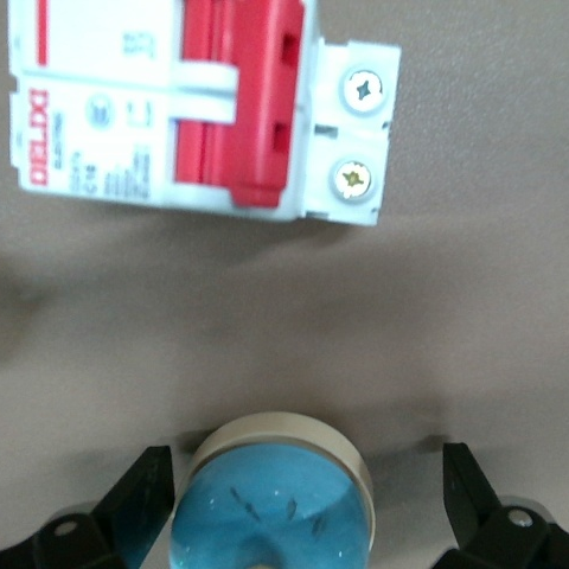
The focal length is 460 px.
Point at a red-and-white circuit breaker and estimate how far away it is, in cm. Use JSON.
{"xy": [195, 107], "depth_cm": 6.7}
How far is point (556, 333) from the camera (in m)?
0.144
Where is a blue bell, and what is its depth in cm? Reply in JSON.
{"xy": [277, 511], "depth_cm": 11.6}
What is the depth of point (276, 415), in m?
0.143
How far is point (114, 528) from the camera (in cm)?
11.2
